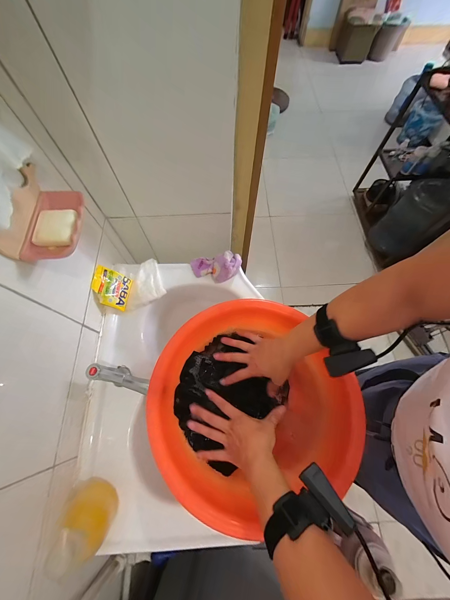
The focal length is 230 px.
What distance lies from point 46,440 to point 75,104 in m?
0.552

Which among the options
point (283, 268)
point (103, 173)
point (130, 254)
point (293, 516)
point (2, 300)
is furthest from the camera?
point (283, 268)

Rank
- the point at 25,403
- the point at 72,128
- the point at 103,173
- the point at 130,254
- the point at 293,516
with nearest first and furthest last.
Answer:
the point at 293,516 < the point at 25,403 < the point at 72,128 < the point at 103,173 < the point at 130,254

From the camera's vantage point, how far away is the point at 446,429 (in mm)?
198

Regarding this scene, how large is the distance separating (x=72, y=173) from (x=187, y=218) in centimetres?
25.8

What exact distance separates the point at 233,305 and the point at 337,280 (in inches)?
60.19

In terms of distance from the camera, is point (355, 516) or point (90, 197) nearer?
point (90, 197)

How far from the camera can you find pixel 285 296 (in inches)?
52.46

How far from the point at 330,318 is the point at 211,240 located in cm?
46.7

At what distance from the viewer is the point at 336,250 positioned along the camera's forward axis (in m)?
1.661

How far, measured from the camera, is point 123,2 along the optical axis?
0.931ft

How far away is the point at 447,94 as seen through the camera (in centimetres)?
97.1

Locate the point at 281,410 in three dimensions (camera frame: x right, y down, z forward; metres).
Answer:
(0.103, 0.202, 0.416)

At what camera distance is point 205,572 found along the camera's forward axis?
0.621 meters

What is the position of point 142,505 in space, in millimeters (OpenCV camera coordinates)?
(-156, 389, 431)

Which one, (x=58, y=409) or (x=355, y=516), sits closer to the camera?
(x=58, y=409)

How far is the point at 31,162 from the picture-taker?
0.370 meters

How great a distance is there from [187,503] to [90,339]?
14.78 inches

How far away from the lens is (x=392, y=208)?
123.0cm

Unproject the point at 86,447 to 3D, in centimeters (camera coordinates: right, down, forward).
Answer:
(-27.4, 29.3, 45.1)

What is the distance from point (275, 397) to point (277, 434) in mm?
77

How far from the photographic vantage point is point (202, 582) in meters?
0.599

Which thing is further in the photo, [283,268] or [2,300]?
[283,268]
